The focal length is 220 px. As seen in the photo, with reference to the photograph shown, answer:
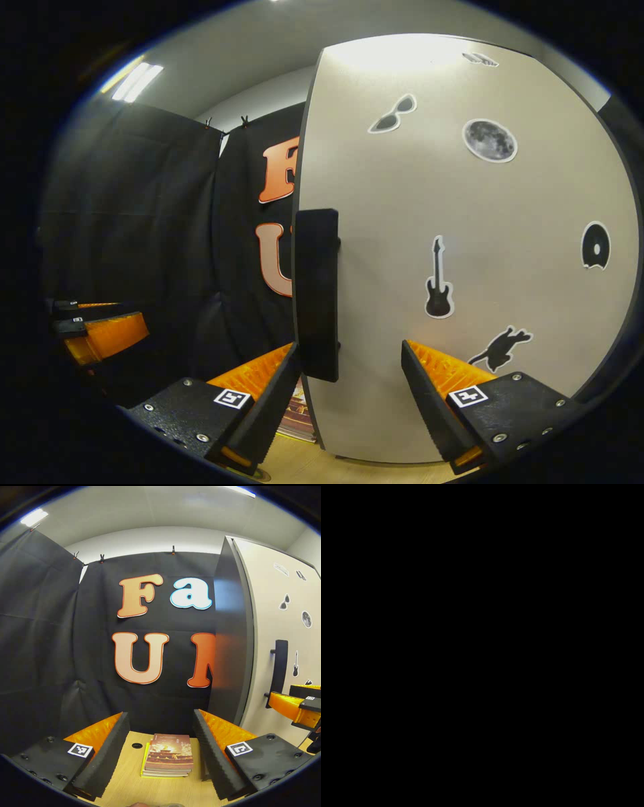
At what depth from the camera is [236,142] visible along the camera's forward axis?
36.14 inches

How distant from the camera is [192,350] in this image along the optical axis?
80.2 centimetres

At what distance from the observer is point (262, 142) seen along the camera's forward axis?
870mm

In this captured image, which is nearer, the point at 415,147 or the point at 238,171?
the point at 415,147

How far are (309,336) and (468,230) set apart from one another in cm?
12.6

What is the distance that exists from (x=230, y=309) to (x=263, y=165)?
676 mm

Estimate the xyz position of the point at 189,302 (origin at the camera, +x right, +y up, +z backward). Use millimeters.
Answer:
(-637, -311, -833)

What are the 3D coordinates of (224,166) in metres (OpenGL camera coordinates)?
(-0.475, 0.400, -0.895)

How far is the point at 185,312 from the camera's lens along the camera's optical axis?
0.836 metres

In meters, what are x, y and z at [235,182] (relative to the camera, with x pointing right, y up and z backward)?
(-0.384, 0.290, -0.850)

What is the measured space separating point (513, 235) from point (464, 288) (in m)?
0.050

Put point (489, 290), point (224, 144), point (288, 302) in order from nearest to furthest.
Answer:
point (489, 290), point (288, 302), point (224, 144)

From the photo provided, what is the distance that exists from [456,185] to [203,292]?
3.165 ft

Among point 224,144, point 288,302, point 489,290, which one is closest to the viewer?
point 489,290

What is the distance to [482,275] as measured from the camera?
0.102 m

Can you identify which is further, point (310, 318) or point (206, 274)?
point (206, 274)

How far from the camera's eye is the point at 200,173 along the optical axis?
36.47 inches

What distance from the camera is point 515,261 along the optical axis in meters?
0.090

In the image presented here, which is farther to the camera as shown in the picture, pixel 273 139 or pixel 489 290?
pixel 273 139

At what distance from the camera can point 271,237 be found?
714 mm

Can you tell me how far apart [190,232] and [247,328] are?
538mm

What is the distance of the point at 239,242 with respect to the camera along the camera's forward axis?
30.53 inches

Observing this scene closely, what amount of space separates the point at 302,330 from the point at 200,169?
1.133 metres
